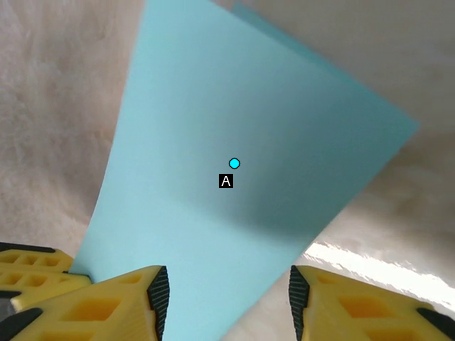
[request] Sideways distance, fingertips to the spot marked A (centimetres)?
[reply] right by 0.3 centimeters
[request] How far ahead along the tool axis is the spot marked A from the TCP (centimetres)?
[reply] 5.9 centimeters
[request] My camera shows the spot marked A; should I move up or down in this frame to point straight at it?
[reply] up
